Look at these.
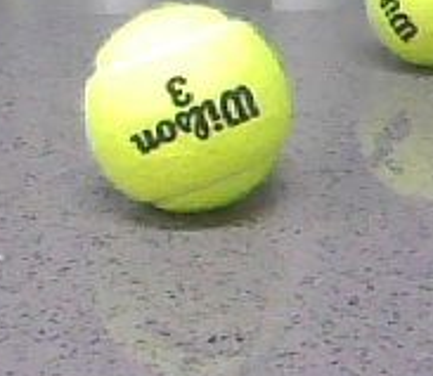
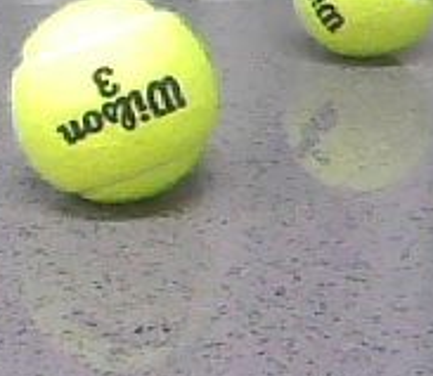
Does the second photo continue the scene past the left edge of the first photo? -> No
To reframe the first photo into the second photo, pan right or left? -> Right
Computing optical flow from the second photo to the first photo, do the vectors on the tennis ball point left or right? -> Right
